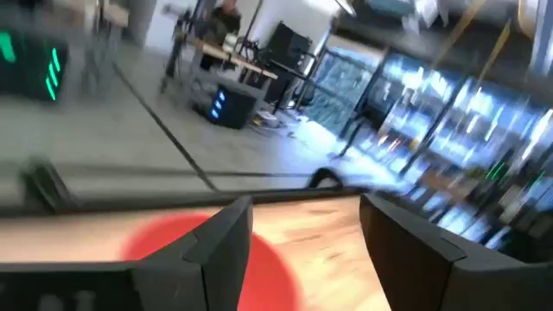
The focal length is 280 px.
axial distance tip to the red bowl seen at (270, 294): 4 inches.
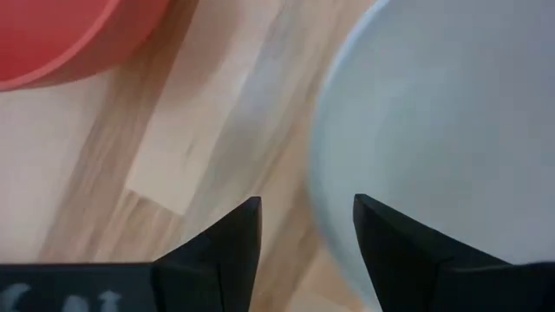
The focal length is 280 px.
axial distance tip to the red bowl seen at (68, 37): 3 inches.
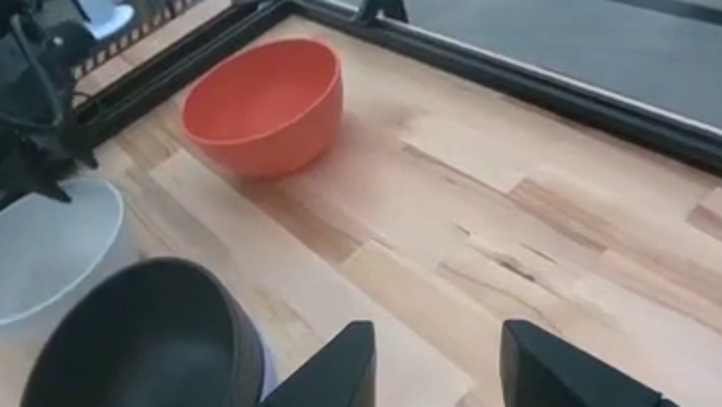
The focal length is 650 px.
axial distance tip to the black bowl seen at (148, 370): 9 inches.
